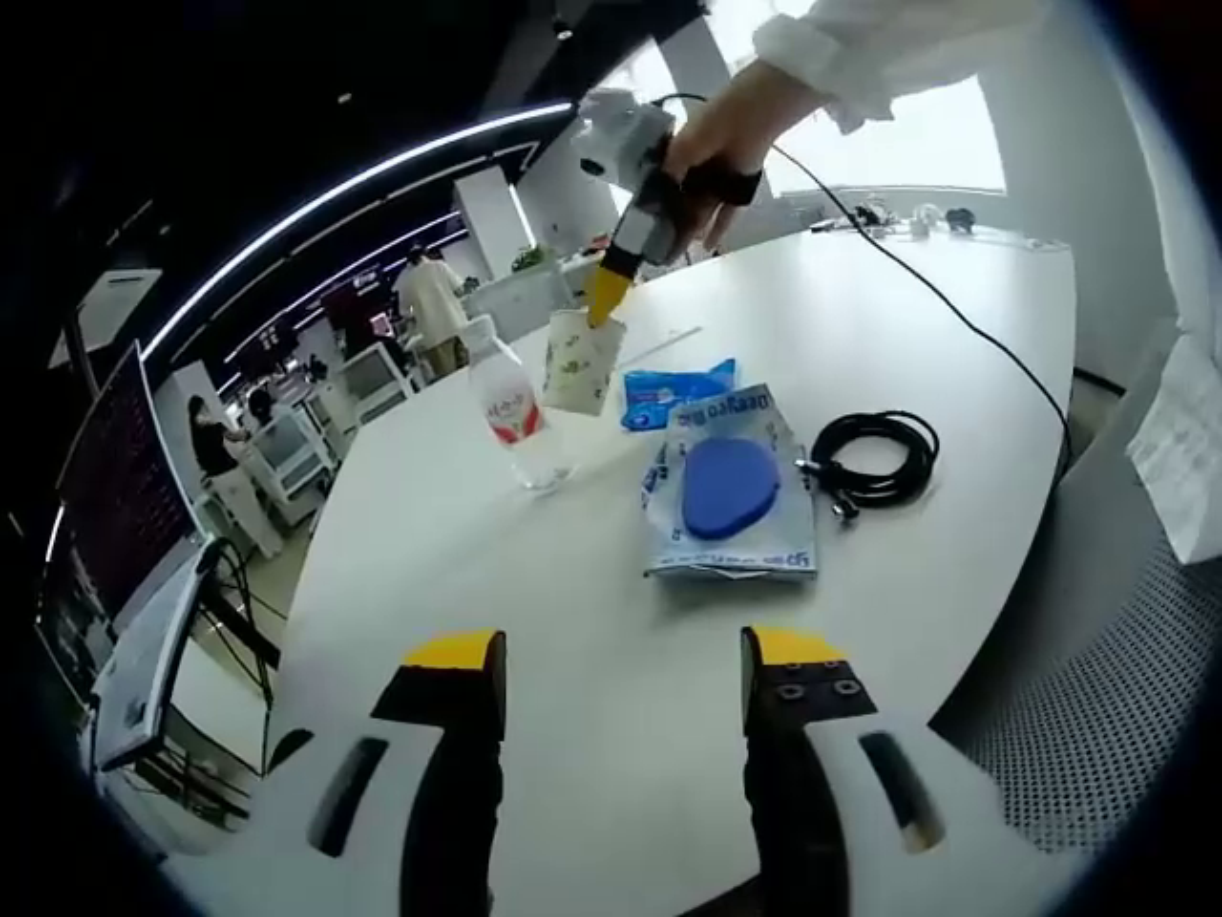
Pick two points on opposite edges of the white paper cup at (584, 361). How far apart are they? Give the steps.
Real size: about 5.9 cm
Edges: (547, 354), (616, 368)
Apparent size = sqrt((616 - 547)^2 + (368 - 354)^2) = 70 px
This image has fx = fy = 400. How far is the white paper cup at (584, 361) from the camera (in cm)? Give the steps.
Depth = focal length * real size / apparent size = 400 * 5.9 / 70 = 33.7 cm
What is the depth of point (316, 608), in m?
0.34
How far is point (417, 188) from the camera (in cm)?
403.5
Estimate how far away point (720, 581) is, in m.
0.24
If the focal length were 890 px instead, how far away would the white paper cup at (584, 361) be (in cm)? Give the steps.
Depth = focal length * real size / apparent size = 890 * 5.9 / 70 = 75.0 cm
